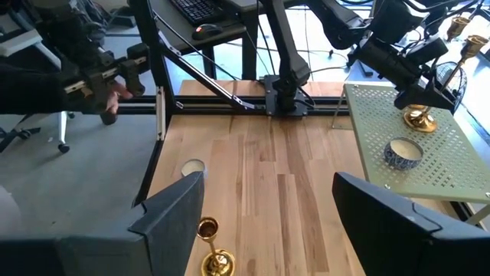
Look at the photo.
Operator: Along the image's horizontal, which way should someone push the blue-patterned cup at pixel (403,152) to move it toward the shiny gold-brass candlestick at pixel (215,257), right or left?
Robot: Left
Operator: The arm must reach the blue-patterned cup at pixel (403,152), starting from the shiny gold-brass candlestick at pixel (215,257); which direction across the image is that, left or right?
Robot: Right
